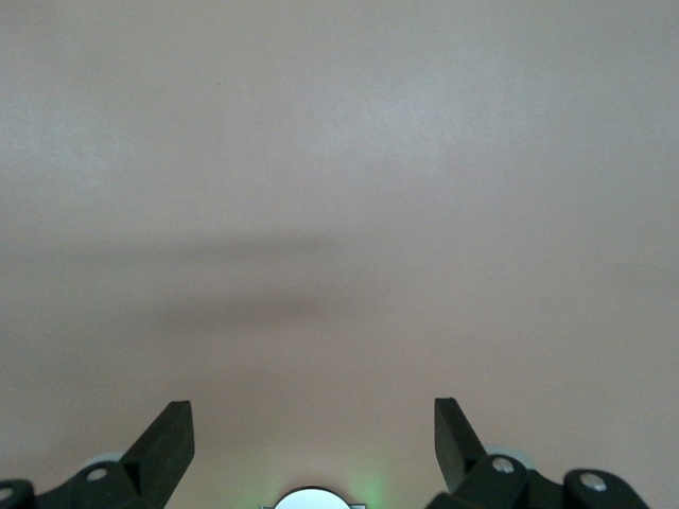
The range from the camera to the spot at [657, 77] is 57.2 centimeters.
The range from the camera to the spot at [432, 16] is 55.5 centimeters.
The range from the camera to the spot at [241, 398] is 66.1 centimeters.
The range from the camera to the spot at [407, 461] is 68.6 centimeters.
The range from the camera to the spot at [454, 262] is 61.9 centimeters.
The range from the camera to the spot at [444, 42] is 56.1 centimeters.
